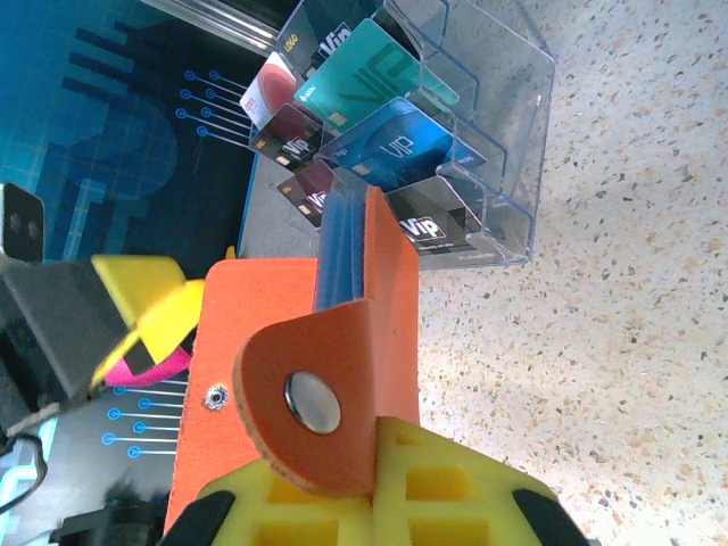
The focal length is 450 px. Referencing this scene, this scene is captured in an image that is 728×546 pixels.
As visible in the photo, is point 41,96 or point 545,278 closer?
point 545,278

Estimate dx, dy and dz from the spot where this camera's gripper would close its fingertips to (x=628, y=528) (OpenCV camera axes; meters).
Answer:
(0.086, 0.049, 0.053)

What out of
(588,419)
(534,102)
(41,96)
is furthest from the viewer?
(41,96)

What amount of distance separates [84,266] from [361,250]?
148 millimetres

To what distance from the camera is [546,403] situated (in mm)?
183

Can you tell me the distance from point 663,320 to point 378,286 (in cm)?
11.1

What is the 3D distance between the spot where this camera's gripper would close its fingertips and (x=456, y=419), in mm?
144

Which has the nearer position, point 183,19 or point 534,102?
point 534,102

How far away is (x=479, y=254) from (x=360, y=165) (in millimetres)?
88

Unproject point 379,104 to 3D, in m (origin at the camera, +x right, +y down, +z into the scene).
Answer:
(0.007, -0.088, 0.225)

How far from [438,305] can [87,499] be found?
26.79 inches

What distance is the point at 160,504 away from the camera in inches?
27.65

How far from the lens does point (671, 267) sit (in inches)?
5.97

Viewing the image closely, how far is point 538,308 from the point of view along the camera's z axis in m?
0.196

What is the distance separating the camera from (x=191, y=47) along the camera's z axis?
78.3 centimetres

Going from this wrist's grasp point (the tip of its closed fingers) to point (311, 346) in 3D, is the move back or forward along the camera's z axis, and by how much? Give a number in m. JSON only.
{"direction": "back", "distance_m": 0.025}

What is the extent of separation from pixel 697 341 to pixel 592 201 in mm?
69

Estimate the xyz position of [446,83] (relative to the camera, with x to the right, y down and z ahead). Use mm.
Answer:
(35, -85, 194)

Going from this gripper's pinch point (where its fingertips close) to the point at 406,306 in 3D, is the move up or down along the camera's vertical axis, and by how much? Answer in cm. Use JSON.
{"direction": "up", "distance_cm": 2.6}

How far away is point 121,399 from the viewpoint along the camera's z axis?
68.7 cm

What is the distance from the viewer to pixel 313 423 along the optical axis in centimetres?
6.1

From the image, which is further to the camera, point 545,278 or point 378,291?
point 545,278

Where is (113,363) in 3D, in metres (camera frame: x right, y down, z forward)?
(-0.114, 0.039, 0.200)

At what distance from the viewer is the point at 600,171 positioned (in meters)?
0.183

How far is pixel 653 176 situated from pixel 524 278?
6.6cm

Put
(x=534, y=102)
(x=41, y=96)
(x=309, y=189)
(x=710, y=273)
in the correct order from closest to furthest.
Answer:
(x=710, y=273)
(x=534, y=102)
(x=309, y=189)
(x=41, y=96)

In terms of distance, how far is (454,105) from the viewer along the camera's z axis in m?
0.199
